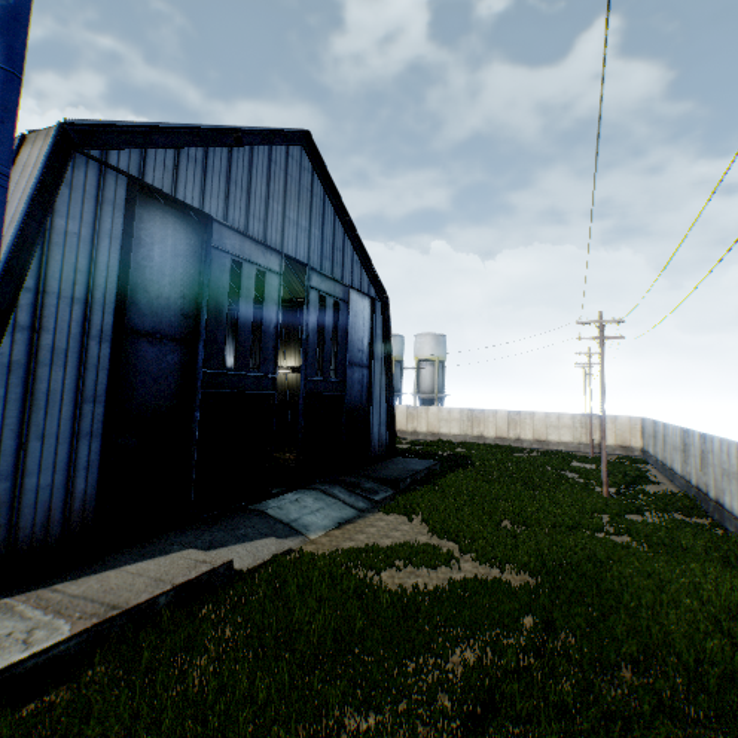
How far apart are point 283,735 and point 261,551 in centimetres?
838

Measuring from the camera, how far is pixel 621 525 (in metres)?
20.2

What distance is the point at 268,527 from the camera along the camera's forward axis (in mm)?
16946

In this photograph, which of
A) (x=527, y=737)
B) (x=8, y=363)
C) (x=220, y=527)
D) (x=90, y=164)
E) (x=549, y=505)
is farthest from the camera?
(x=549, y=505)

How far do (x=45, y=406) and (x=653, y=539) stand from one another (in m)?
19.9

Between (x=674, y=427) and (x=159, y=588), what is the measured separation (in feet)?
99.3

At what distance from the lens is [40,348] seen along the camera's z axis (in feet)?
37.4

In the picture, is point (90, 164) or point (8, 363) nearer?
point (8, 363)

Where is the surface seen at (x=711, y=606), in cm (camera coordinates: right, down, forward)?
(846, 580, 1244)

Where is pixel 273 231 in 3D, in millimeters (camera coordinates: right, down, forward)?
(-4188, -6044, 20214)

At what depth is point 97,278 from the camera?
1268 cm

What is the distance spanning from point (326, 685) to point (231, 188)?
15.9 metres

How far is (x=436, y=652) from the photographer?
10018mm

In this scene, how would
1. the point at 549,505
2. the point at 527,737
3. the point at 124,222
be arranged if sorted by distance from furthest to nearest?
1. the point at 549,505
2. the point at 124,222
3. the point at 527,737

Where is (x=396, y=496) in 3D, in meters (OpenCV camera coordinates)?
(1.26, 5.85, 22.82)

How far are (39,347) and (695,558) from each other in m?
19.9

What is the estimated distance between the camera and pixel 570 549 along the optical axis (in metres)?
16.5

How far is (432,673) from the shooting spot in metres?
9.36

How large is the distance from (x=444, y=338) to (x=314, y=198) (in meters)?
39.3

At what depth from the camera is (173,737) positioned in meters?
7.35

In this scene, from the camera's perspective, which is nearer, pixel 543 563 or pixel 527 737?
pixel 527 737

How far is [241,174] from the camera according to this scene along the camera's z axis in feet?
59.5

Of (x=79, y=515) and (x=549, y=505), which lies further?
(x=549, y=505)
